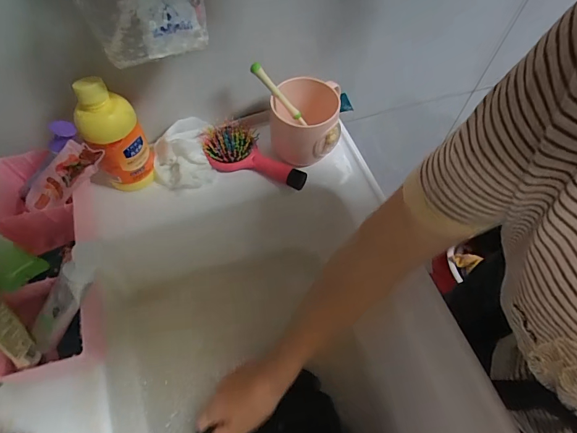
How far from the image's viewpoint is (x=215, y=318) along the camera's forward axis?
1.641ft

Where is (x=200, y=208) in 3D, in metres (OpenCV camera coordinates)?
(-0.112, -0.011, 0.468)

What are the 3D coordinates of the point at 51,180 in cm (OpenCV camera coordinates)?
(-26.0, -4.0, 40.4)

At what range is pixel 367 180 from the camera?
21.05 inches

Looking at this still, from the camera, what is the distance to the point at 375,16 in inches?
18.25

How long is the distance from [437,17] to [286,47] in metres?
0.22

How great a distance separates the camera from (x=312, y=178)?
516 millimetres

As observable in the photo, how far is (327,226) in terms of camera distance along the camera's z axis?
20.46 inches

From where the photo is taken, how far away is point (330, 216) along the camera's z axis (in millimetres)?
513

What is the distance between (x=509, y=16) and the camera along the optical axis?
1.783 ft

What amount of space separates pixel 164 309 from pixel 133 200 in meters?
0.15

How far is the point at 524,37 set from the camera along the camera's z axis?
0.58 metres

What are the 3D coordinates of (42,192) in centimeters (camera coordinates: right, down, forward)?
(-27.5, -2.7, 41.2)

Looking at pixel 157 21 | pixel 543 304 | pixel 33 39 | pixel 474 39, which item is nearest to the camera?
pixel 543 304

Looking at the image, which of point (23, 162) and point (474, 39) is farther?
point (474, 39)

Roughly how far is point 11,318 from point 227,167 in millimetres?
281

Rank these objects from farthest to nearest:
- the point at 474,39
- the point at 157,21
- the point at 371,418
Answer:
the point at 474,39 > the point at 371,418 > the point at 157,21

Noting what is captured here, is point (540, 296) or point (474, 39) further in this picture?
point (474, 39)

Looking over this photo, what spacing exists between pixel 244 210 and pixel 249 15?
0.739 ft

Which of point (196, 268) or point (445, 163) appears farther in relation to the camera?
point (196, 268)

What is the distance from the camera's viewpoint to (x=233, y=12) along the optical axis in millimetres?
381

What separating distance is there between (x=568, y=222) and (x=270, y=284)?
0.37 meters

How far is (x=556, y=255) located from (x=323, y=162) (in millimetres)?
314
